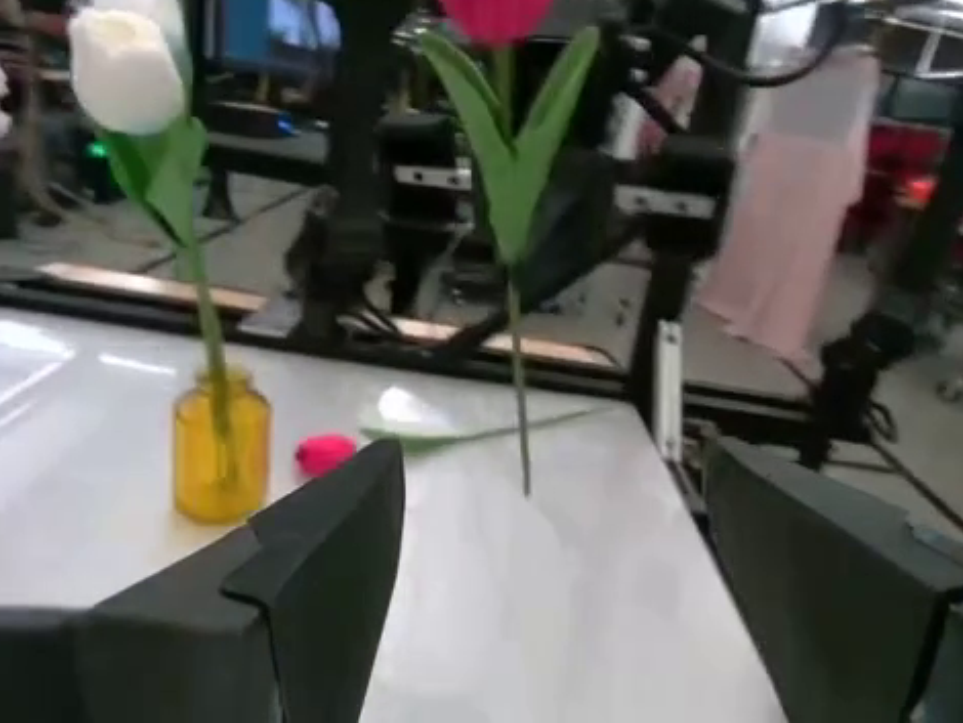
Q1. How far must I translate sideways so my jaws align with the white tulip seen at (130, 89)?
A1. Left by 14.5 cm.

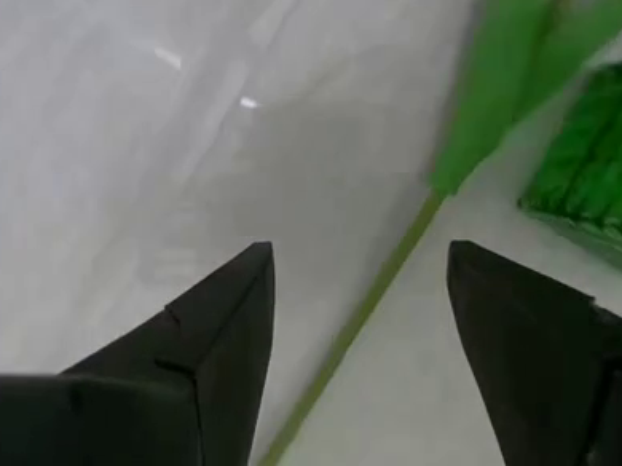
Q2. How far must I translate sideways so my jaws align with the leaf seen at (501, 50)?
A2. Right by 4.5 cm.

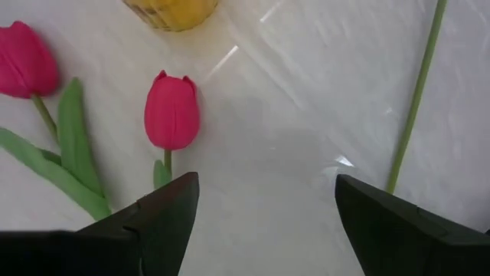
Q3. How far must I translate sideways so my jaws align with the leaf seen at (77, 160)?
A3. Left by 11.8 cm.

